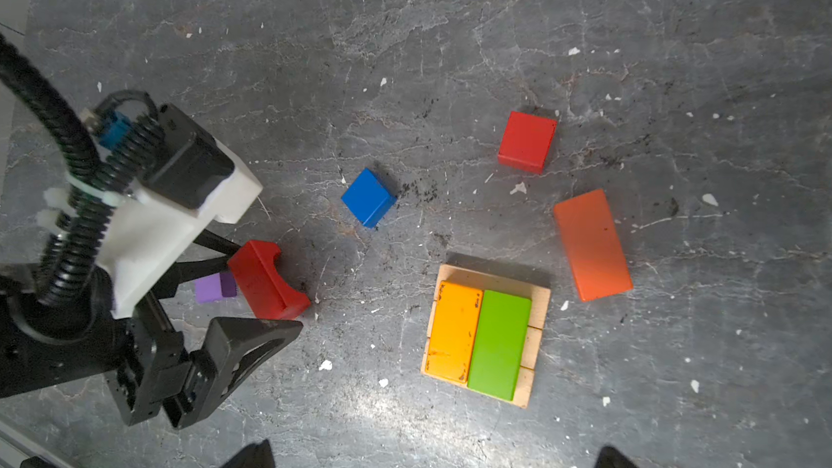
Prompt: If a caption for this image read 'the notched red block at [275, 302] is on the right, the green bar is on the left', would the caption contain an error?
Response: Yes.

Prompt: To extend this photo's scene beyond the green bar, continuing away from the gripper, should I add canvas on the left or right edge?
Response: Right.

Prompt: From the camera's spot, on which side of the notched red block at [275, 302] should I tell someone to look for the red cube at [529, 131], left or right?
Response: Right.

Prompt: Turning the photo 90 degrees so its left edge becomes the bottom, would the red cube at [529, 131] be below or above the gripper?
Response: Above.

Prompt: If you slide a sheet of paper down over the printed photo from its top edge, which of the red cube at [529, 131] or the green bar gets hidden first?
Response: The red cube.

